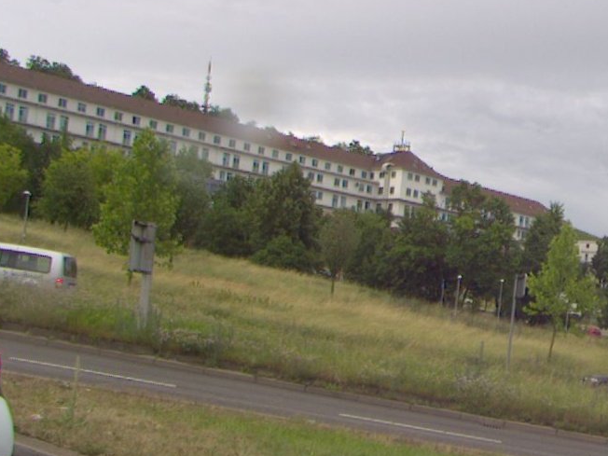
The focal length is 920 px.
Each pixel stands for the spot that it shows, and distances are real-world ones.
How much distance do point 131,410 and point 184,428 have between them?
1211mm

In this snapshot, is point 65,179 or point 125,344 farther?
point 65,179

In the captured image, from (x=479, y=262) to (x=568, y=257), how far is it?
111 ft

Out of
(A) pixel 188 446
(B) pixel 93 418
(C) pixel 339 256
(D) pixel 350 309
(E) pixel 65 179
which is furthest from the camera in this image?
(E) pixel 65 179

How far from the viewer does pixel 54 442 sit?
8.48 metres

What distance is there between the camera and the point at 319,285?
3203 inches

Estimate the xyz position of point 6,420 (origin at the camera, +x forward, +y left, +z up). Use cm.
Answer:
(620, 178, -116)

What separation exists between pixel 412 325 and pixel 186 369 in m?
33.8

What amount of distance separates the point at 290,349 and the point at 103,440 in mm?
15825

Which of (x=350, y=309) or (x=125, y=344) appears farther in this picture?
(x=350, y=309)

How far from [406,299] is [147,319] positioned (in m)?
58.3

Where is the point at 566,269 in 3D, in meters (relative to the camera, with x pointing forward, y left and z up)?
(44.15, -12.82, -1.81)

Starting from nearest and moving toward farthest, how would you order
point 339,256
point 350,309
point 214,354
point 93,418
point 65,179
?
point 93,418 < point 214,354 < point 350,309 < point 339,256 < point 65,179

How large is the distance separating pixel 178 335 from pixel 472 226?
2336 inches

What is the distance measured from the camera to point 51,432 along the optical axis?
904cm

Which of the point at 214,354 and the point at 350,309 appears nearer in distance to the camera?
the point at 214,354

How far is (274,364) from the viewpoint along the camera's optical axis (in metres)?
21.6

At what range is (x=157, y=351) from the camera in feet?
72.1

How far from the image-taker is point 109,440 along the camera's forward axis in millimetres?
8852

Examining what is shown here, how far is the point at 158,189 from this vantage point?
4735 centimetres

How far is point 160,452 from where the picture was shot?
857 centimetres

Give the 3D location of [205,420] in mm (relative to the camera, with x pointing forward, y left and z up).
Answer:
(11925, 1186, -2312)

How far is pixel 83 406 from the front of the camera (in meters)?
11.7
